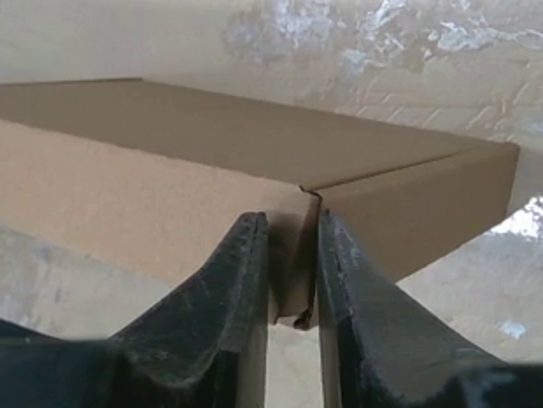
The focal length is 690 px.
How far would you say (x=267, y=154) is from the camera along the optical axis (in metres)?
0.183

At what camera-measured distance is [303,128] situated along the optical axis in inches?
9.31

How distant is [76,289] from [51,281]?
0.024 metres

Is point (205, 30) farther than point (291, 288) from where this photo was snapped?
Yes

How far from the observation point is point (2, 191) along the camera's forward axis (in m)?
0.209

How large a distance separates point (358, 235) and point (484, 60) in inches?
4.81

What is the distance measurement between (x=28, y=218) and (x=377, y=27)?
0.153 metres

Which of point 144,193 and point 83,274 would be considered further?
point 83,274

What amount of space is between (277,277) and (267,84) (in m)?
0.179

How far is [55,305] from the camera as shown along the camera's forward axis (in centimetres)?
44.7

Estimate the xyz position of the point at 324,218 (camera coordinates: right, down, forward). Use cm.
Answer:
(1.1, 0.3, 14.1)

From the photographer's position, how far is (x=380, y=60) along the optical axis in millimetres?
274

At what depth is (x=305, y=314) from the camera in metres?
0.151

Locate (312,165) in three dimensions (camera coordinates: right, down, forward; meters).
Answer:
(0.011, -0.010, 0.175)

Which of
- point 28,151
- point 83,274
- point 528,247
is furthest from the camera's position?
point 83,274

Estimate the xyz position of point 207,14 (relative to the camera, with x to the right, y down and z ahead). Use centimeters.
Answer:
(-3.1, -9.1, 32.5)

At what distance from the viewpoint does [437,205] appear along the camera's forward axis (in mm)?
196

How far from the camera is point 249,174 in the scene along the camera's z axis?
156 millimetres

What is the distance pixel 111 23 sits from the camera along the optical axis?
36.7 centimetres

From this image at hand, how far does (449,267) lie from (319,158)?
114 millimetres

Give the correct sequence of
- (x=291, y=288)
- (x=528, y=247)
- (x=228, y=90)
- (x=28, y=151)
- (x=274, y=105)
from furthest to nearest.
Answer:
(x=228, y=90) > (x=274, y=105) > (x=528, y=247) > (x=28, y=151) > (x=291, y=288)

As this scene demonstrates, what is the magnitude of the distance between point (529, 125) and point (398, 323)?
7.04 inches

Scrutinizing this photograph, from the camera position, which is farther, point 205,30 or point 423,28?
point 205,30
